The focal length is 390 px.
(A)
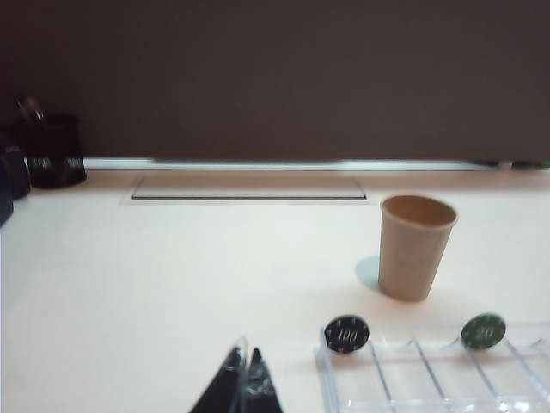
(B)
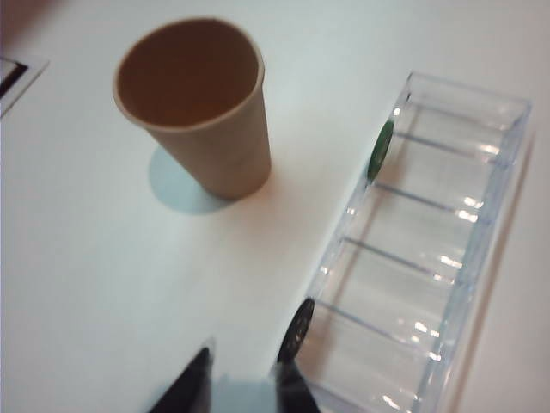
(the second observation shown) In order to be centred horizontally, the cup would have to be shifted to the right.
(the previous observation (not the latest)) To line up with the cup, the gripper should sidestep right.
